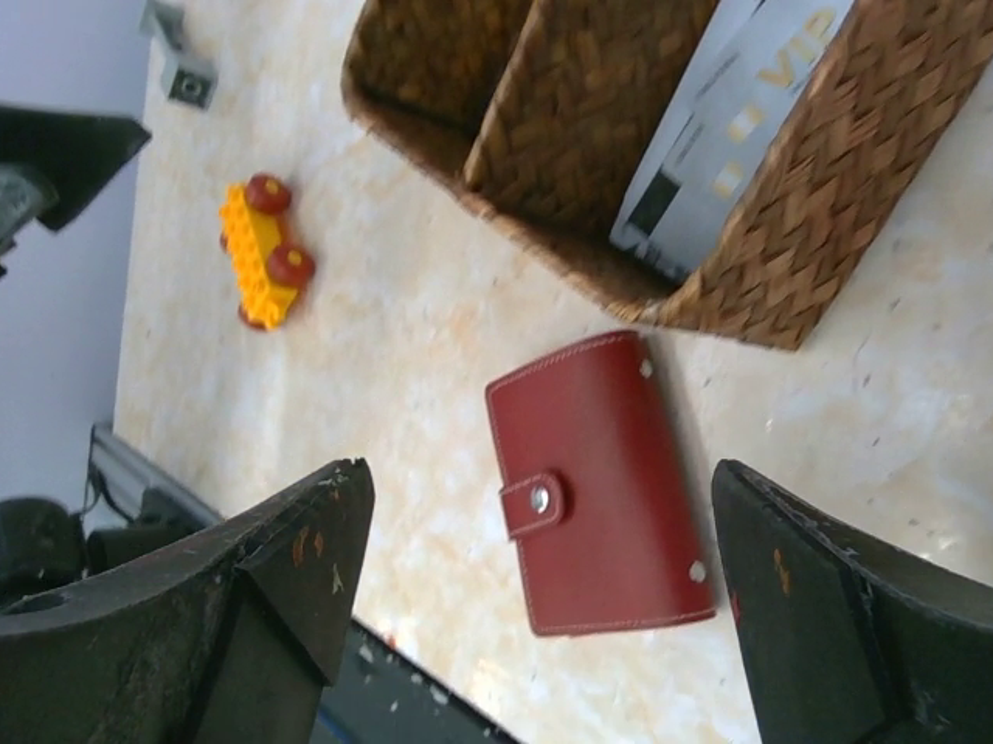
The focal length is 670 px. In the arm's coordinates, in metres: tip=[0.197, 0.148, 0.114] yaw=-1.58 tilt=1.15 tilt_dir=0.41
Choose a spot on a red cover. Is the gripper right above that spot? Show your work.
Red cover: at (596, 512)
Going straight down, the gripper lands at: (752, 463)
Gap right in the image ≈ -0.050 m
Gap up in the image ≈ -0.017 m
Image right, in the arm's axes = (cos(yaw), sin(yaw)) = (cos(-1.58), sin(-1.58)) = (-0.009, -1.000)
Image up, in the arm's axes = (-sin(yaw), cos(yaw)) = (1.000, -0.009)
Move = gap right × image right + gap up × image up = -0.050 × (-0.009, -1.000) + (-0.017) × (1.000, -0.009) = (-0.017, 0.050) m
Target = tip + move = (0.197, 0.148) + (-0.017, 0.050) = (0.180, 0.198) m
Length of the move = √((-0.017)² + 0.050²) = 0.053 m
Lined up (within 0.02 m)? 0.053 ≥ 0.02, so no
